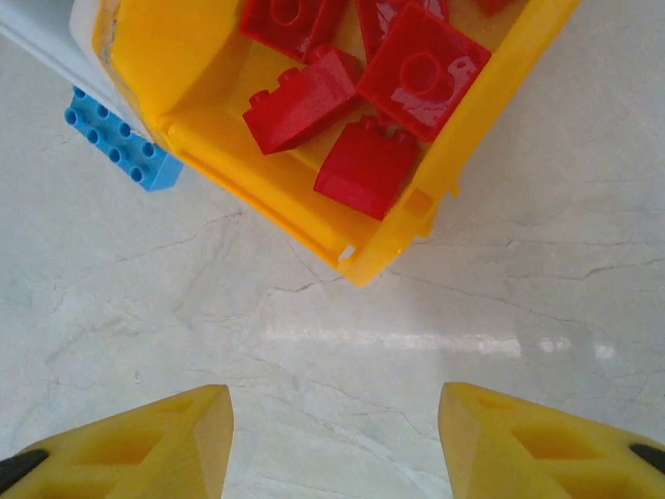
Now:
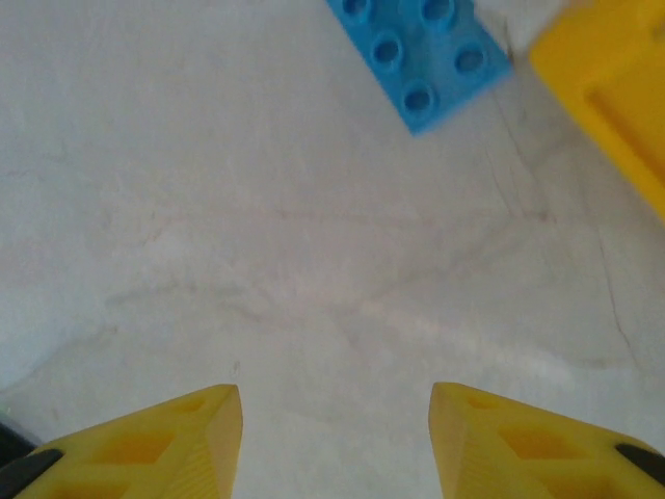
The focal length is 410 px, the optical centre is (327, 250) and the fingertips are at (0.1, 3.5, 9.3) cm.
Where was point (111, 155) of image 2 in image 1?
[18, 256]
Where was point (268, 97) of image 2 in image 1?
[91, 192]
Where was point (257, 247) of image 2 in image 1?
[118, 285]
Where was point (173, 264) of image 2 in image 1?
[77, 316]
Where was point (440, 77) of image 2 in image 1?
[141, 160]
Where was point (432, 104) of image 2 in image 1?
[143, 174]
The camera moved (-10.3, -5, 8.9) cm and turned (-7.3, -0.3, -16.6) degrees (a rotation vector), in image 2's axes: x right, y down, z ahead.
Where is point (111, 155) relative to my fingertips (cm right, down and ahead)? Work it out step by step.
Match in image 1: (18, 256)
Lens distortion: small
Corrected for the turn = (18, 256) rotated by (7.3, 0.3, 16.6) degrees = (34, 114)
Disparity in x = 34 − 111 = -77 px
Pixels from centre = 34 − 327 = -293 px
Depth = (focal length × move right − pixels from centre × move ahead) ÷ disparity = (410 × (-10.3) − (-293) × 8.9) ÷ (-77) = (-4223 − (-2607.7)) ÷ (-77) = -1615.3 ÷ (-77) = 21.0 cm
Right of the camera = (x − centre x) × depth ÷ focal length = (111 − 327) × 21.0 ÷ 410 = -11.1 cm
Down from the camera = (y − centre y) × depth ÷ focal length = (155 − 250) × 21.0 ÷ 410 = -4.9 cm
Offset = (right, down, depth) − fingertips = (-11.1, -4.9, 21.0) − (0.1, 3.5, 9.3) = (-11.2, -8.4, 11.7) cm
Between the fingers? no
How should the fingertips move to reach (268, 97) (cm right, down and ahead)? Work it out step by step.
Match in image 1: (91, 192)
Lens distortion: small
Corrected for the turn = (91, 192) rotated by (7.3, 0.3, 16.6) degrees = (120, 70)
Disparity in x = 120 − 268 = -148 px
Pixels from centre = 120 − 327 = -207 px
Depth = (focal length × move right − pixels from centre × move ahead) ÷ disparity = (410 × (-10.3) − (-207) × 8.9) ÷ (-148) = (-4223 − (-1842.3)) ÷ (-148) = -2380.7 ÷ (-148) = 16.1 cm
Right of the camera = (x − centre x) × depth ÷ focal length = (268 − 327) × 16.1 ÷ 410 = -2.3 cm
Down from the camera = (y − centre y) × depth ÷ focal length = (97 − 250) × 16.1 ÷ 410 = -6.0 cm
Offset = (right, down, depth) − fingertips = (-2.3, -6.0, 16.1) − (0.1, 3.5, 9.3) = (-2.4, -9.5, 6.8) cm
Between the fingers? no
